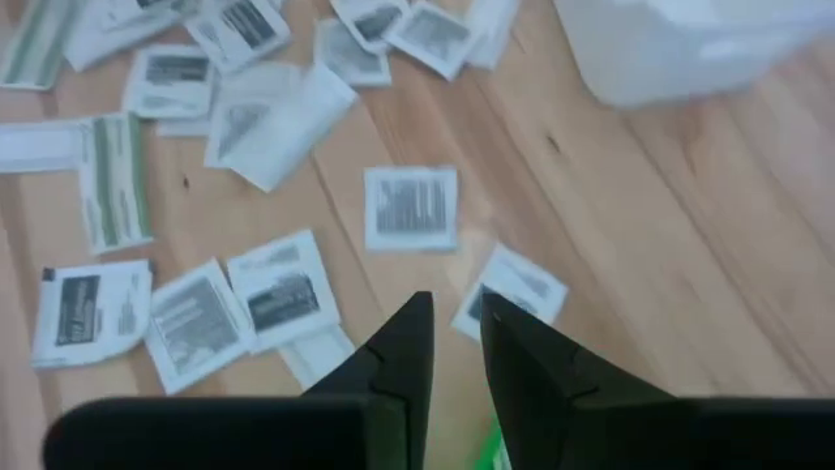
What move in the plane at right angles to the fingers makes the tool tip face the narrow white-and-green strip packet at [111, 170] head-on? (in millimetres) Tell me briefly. Roughly 196 millimetres to the left and 3 millimetres up.
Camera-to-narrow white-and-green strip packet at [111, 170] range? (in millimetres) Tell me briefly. I'd estimate 248 millimetres.
